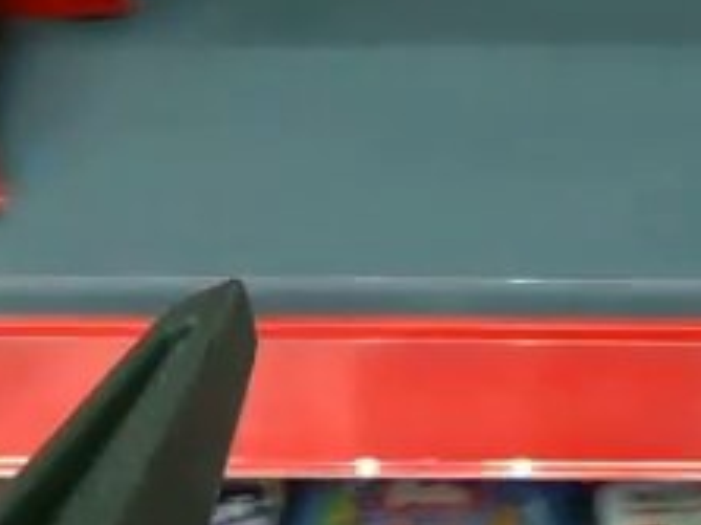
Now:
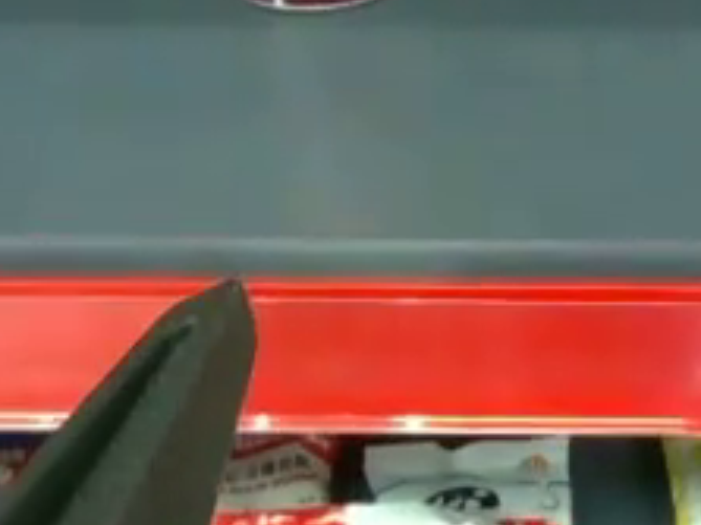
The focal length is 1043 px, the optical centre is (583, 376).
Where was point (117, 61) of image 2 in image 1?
out of view
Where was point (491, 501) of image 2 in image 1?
out of view
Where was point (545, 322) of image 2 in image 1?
out of view
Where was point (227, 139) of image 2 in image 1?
out of view
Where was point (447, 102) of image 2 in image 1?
out of view
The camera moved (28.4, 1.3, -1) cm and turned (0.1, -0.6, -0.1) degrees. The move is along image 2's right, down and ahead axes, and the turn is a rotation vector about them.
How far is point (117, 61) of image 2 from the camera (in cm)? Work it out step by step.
Match in image 1: out of view, so can't triangulate
Depth ≈ 31.4 cm
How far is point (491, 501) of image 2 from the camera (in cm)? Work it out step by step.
Match in image 1: out of view, so can't triangulate
Depth ≈ 64.0 cm
